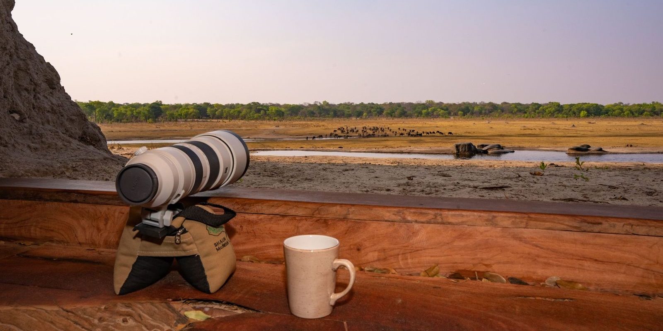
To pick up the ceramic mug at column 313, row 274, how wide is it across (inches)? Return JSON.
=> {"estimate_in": 4.7}
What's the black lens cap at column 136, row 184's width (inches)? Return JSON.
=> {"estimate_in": 2.5}
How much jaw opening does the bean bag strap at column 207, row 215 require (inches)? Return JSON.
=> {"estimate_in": 1.4}
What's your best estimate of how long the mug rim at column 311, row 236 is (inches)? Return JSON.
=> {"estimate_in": 3.2}
